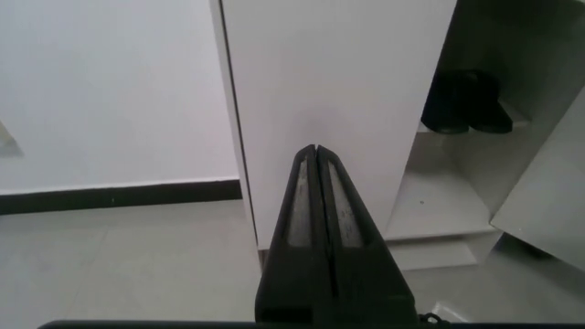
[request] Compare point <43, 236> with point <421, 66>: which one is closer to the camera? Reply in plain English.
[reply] point <421, 66>
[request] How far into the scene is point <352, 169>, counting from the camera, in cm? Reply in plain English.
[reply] Maybe 46.2 centimeters.
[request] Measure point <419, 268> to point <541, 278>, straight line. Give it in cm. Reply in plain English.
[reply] They're about 28.8 centimeters apart.
